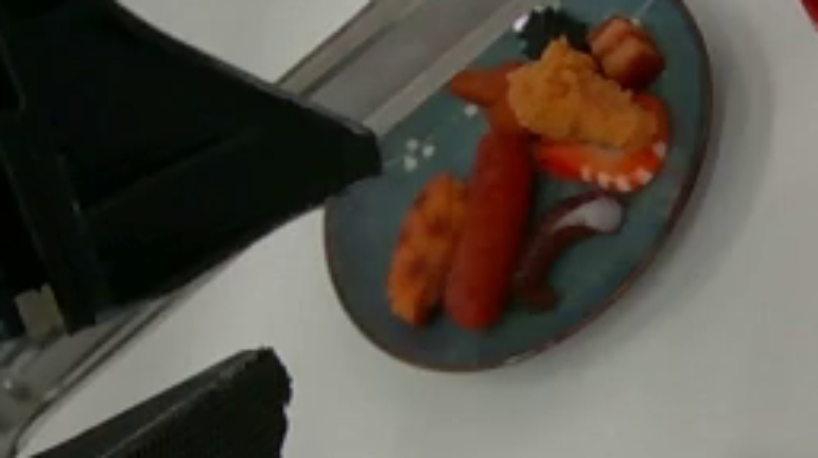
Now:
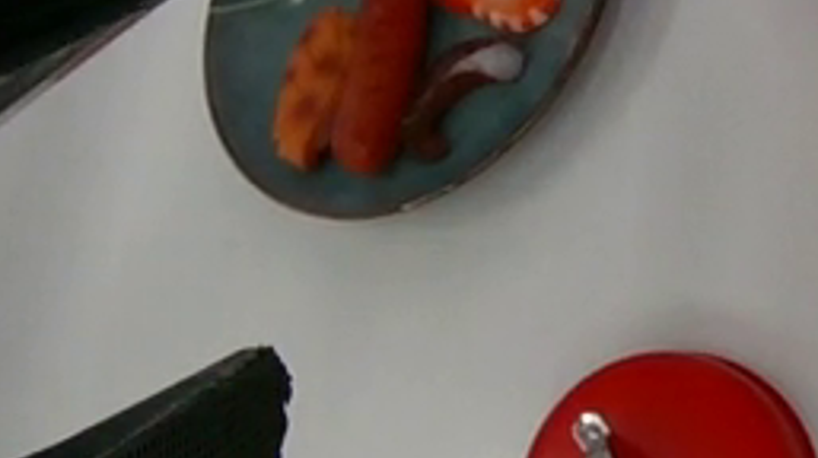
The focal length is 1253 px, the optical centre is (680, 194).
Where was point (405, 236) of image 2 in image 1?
[510, 390]
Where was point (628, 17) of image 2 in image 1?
[720, 183]
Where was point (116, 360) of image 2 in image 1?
out of view
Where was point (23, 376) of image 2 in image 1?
out of view
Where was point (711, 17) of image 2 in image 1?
[798, 182]
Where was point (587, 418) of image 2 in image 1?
out of view
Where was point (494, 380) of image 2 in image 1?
out of view
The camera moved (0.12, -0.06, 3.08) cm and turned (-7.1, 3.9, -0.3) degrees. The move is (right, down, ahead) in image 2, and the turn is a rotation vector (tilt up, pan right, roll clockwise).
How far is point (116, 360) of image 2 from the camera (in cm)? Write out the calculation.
Same point in image 1: out of view, so can't triangulate
Depth: about 56.4 cm
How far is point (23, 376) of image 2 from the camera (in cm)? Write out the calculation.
Same point in image 1: out of view, so can't triangulate
Depth: about 58.6 cm
